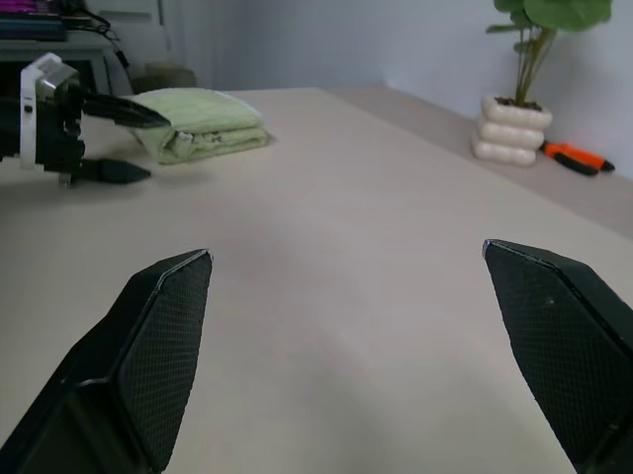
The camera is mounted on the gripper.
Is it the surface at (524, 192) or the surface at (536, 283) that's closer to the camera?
surface at (536, 283)

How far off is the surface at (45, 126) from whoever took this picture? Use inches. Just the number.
12.3

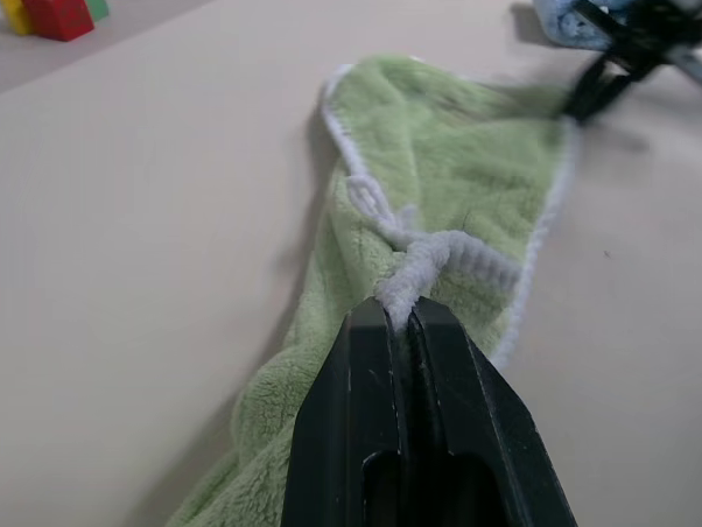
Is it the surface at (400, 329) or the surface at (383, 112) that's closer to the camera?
surface at (400, 329)

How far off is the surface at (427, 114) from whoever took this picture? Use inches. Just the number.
12.3

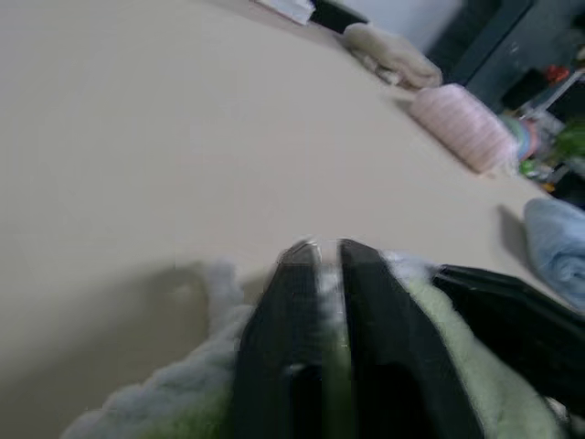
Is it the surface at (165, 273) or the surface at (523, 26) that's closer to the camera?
surface at (165, 273)

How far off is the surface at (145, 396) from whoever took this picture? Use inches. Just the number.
2.6

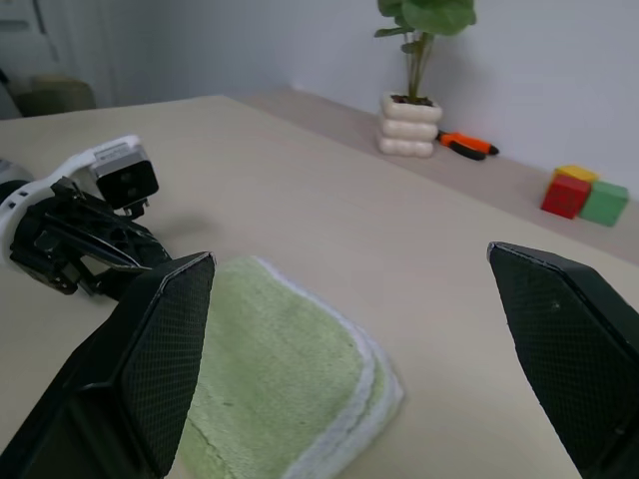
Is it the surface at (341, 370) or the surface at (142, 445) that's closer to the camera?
surface at (142, 445)

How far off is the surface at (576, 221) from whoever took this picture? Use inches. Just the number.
18.7

